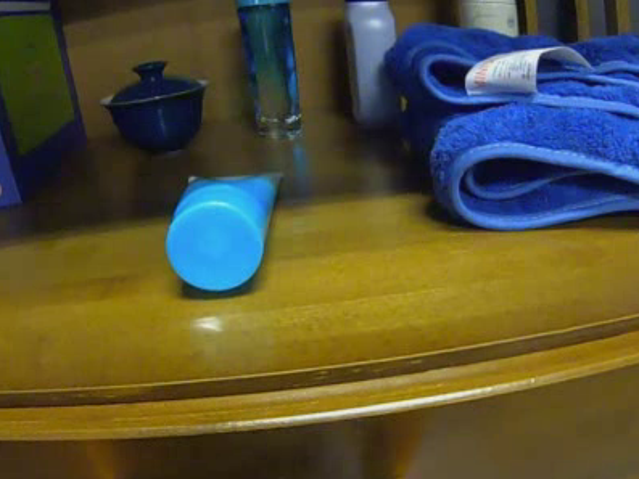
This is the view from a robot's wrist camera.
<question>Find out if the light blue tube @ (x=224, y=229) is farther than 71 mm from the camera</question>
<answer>yes</answer>
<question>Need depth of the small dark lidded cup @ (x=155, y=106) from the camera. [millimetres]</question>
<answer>305</answer>
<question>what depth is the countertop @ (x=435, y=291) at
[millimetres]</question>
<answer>156</answer>
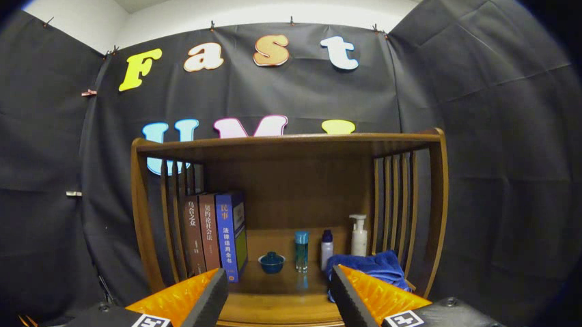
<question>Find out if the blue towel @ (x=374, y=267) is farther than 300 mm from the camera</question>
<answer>yes</answer>
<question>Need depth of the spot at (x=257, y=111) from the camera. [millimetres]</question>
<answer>1037</answer>
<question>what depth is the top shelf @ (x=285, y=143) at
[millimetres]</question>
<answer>355</answer>
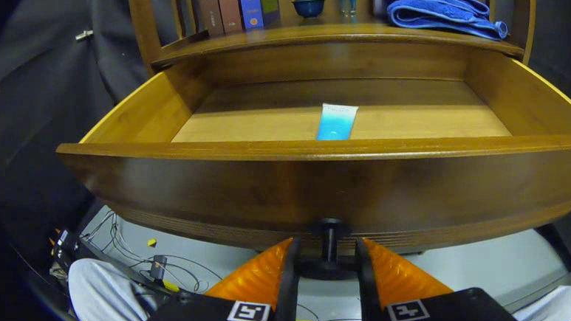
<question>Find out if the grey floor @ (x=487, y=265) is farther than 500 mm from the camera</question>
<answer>yes</answer>
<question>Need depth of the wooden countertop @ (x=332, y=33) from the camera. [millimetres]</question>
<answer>235</answer>
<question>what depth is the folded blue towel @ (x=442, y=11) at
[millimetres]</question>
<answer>206</answer>
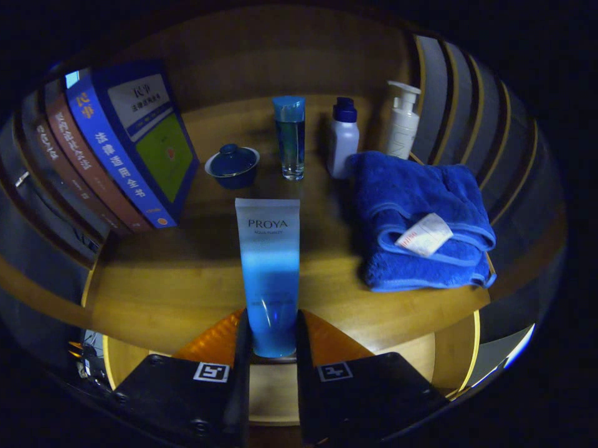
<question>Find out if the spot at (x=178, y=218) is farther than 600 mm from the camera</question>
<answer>no</answer>
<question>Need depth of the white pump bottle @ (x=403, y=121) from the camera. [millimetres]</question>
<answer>217</answer>
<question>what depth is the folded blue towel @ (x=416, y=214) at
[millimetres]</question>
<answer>160</answer>
